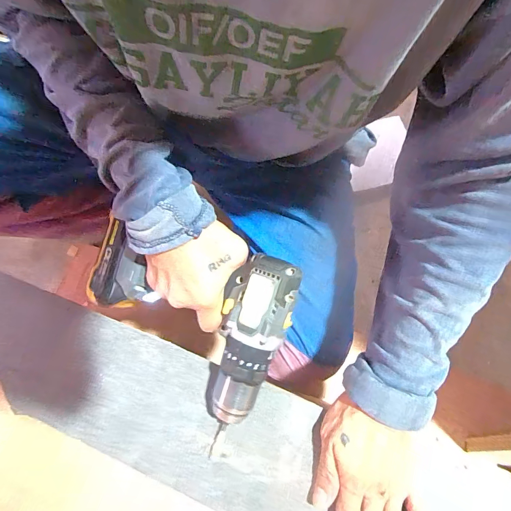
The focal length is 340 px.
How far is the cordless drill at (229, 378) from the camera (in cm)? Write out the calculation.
Endpoints: (278, 259), (209, 456)
Physical size ≈ 20.7 cm
Apparent size = sqrt((278 - 209)^2 + (456 - 259)^2) = 209 px
Depth = focal length * physical size / apparent size = 340 * 20.7 / 209 = 33.7 cm
